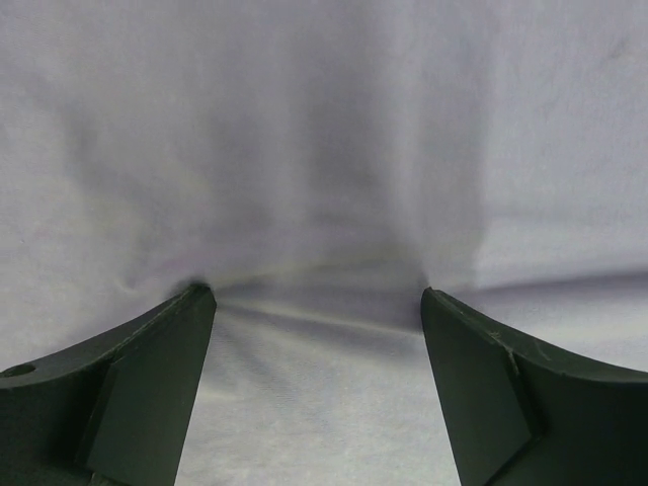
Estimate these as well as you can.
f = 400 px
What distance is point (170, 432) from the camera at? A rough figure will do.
I'd say 11 cm.
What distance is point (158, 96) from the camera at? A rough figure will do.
I'd say 13 cm.
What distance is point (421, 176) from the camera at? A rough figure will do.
I'd say 14 cm.
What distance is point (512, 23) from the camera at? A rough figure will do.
I'd say 13 cm.
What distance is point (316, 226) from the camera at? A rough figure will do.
I'd say 15 cm.
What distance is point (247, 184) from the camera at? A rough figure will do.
I'd say 14 cm.
